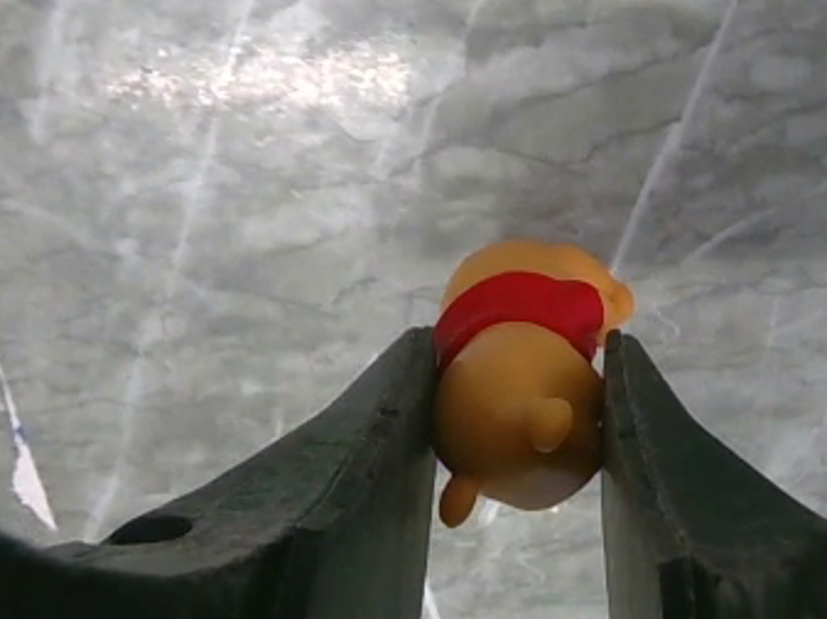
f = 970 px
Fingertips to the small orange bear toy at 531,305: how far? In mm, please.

10 millimeters

